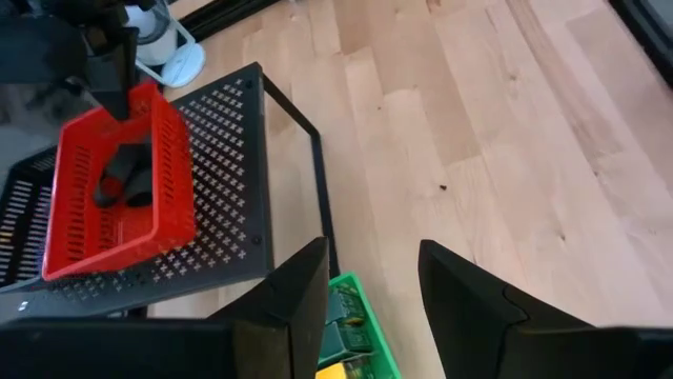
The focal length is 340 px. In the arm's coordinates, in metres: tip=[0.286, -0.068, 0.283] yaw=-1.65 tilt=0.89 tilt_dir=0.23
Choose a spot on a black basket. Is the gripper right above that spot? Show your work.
Black basket: pixel (26, 193)
Going straight down, the gripper lands at: (446, 332)
Offset right in the picture ≈ -0.413 m
Offset up in the picture ≈ 0.139 m
Picture right, in the arm's axes = (cos(yaw), sin(yaw)) = (cos(-1.65), sin(-1.65)) = (-0.079, -0.997)
Picture up, in the arm's axes = (-sin(yaw), cos(yaw)) = (0.997, -0.079)
Move = offset right × picture right + offset up × picture up = -0.413 × (-0.079, -0.997) + 0.139 × (0.997, -0.079) = (0.171, 0.401) m
New position = tip + move = (0.286, -0.068) + (0.171, 0.401) = (0.457, 0.333) m
Length of the move = √(0.171² + 0.401²) = 0.436 m
Lined up (within 0.02 m)? 0.436 ≥ 0.02, so no
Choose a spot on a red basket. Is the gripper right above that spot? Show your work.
Red basket: pixel (101, 240)
Going straight down, the gripper lands at: (446, 332)
Offset right in the picture ≈ -0.261 m
Offset up in the picture ≈ 0.064 m
Picture right, in the arm's axes = (cos(yaw), sin(yaw)) = (cos(-1.65), sin(-1.65)) = (-0.079, -0.997)
Picture up, in the arm's axes = (-sin(yaw), cos(yaw)) = (0.997, -0.079)
Move = offset right × picture right + offset up × picture up = -0.261 × (-0.079, -0.997) + 0.064 × (0.997, -0.079) = (0.084, 0.255) m
New position = tip + move = (0.286, -0.068) + (0.084, 0.255) = (0.370, 0.187) m
Length of the move = √(0.084² + 0.255²) = 0.268 m
Lined up (within 0.02 m)? 0.268 ≥ 0.02, so no
